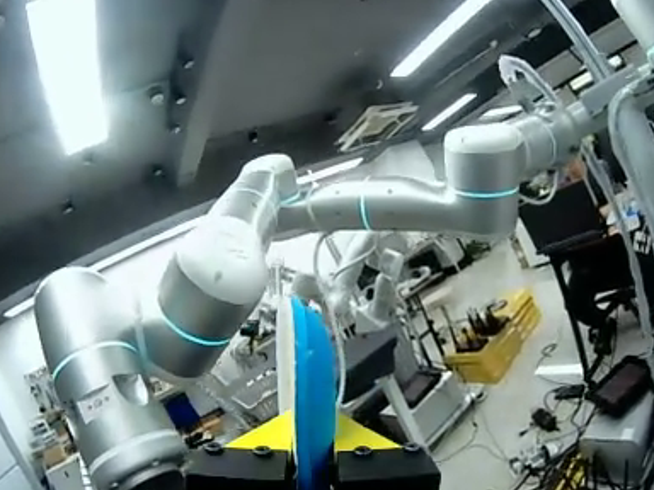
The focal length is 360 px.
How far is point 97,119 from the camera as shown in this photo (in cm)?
165.6

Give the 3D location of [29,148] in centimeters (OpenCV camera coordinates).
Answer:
(-272.7, -99.4, 241.8)

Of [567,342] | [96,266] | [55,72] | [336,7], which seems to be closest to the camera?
[55,72]

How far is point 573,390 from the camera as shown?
4.723 ft

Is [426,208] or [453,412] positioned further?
[453,412]

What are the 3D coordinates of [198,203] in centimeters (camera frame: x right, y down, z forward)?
(-169.9, -58.1, 456.9)

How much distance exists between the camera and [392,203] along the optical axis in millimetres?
594

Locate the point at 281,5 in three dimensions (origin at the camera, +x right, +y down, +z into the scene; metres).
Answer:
(-0.384, -2.205, 2.749)

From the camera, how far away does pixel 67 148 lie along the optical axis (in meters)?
1.698

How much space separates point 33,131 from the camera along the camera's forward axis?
7.463ft

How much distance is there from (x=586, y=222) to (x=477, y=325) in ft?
4.162

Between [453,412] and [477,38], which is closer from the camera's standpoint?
[453,412]

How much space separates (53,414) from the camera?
3.314 metres

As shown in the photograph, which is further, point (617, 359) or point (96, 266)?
point (96, 266)

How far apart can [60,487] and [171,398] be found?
181.3 cm

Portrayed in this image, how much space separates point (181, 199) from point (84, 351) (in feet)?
15.091

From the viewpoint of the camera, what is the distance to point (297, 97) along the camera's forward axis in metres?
4.556

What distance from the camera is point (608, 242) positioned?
1.143m

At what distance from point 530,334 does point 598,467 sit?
1787 mm

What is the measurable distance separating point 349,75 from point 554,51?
9.907 ft

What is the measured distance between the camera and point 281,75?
3.902 m

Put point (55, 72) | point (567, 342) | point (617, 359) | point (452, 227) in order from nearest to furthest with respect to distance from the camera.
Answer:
point (452, 227) < point (55, 72) < point (617, 359) < point (567, 342)

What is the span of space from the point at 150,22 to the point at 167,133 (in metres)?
1.708
